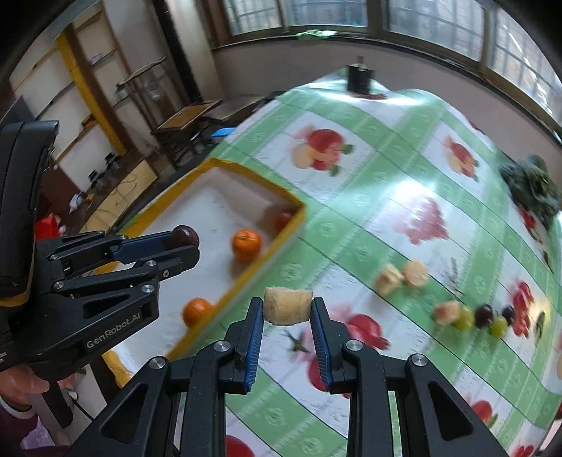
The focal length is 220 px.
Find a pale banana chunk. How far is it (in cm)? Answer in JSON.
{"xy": [287, 309], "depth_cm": 11.0}
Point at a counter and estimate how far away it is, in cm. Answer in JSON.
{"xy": [369, 229], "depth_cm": 25.0}
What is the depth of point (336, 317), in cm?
20.7
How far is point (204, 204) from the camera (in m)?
0.30
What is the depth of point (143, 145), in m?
1.50
